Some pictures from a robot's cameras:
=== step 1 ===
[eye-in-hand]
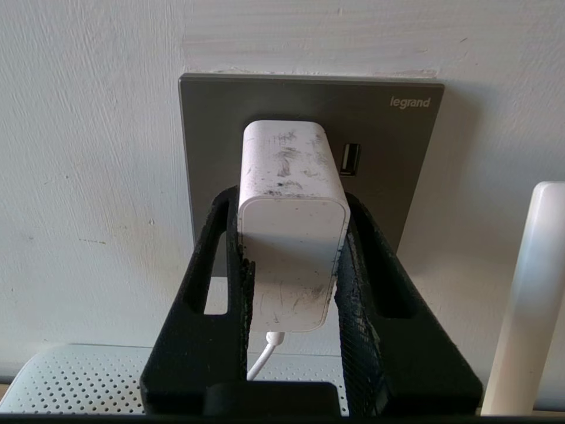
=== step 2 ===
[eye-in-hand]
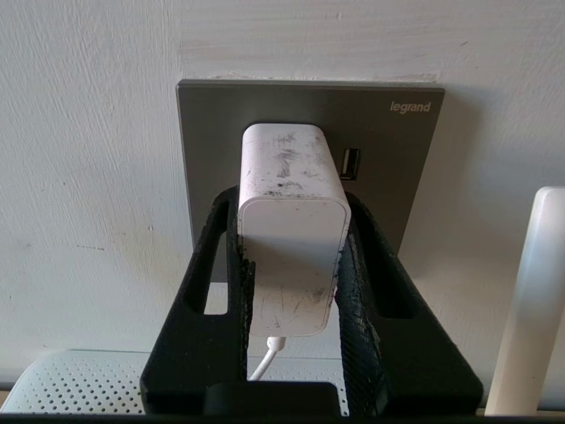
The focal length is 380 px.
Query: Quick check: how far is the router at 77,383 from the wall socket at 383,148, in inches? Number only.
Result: 8.0
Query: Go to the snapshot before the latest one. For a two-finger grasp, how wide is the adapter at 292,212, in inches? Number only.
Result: 1.1
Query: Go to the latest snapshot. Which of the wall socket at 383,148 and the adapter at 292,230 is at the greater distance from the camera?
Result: wall socket
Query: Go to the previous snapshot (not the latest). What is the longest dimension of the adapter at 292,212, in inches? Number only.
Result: 2.7
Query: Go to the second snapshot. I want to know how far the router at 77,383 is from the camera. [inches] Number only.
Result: 8.4
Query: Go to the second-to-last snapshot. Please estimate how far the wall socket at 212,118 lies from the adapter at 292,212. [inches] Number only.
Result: 2.0
